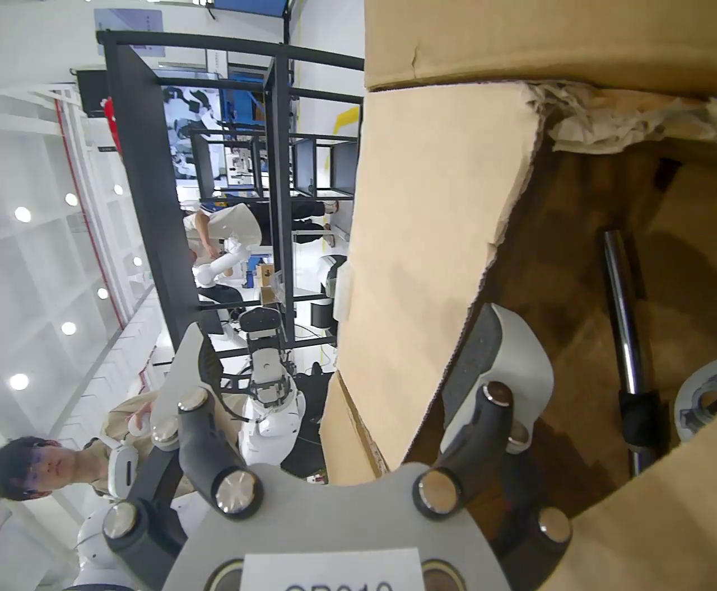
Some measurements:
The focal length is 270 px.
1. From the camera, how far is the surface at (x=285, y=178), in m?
~0.680 m
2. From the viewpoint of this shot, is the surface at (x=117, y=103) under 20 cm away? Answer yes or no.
No
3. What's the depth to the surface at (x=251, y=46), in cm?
~52.6 cm
